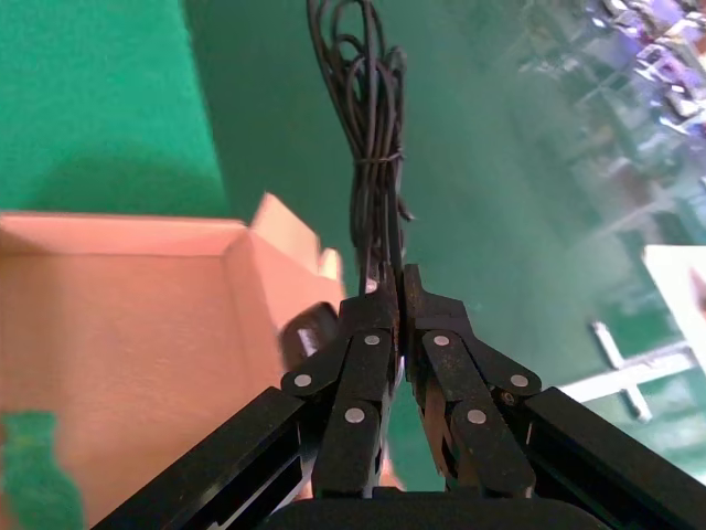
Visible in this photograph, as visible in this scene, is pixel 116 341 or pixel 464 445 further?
pixel 116 341

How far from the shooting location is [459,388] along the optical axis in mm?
98

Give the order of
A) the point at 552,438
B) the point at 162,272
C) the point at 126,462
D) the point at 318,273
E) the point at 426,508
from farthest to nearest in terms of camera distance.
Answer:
the point at 318,273 > the point at 162,272 > the point at 126,462 > the point at 552,438 > the point at 426,508

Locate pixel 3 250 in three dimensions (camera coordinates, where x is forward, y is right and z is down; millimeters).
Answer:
(337, -241, -10)

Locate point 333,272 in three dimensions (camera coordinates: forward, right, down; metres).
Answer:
(0.526, -0.021, 0.008)

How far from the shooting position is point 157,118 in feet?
1.575

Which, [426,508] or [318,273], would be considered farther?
[318,273]

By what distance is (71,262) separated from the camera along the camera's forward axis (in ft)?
1.203

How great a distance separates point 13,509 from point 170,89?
0.393 m

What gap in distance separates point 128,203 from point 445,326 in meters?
0.376

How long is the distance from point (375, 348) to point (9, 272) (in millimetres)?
336

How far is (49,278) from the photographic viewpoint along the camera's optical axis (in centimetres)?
35.3

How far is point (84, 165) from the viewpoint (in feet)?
1.357

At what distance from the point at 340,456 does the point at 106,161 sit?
0.425 metres

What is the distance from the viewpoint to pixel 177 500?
7.3 cm

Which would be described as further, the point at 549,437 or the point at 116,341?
the point at 116,341

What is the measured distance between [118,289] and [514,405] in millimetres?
356

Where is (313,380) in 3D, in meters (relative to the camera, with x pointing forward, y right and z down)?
(0.103, -0.008, 0.025)

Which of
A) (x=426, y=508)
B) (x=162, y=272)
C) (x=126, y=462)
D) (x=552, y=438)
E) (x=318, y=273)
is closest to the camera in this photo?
(x=426, y=508)

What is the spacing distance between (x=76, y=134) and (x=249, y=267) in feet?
0.624

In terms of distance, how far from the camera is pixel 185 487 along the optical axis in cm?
7.6

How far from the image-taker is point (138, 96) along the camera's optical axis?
0.478m

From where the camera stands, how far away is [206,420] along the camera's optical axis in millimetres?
373
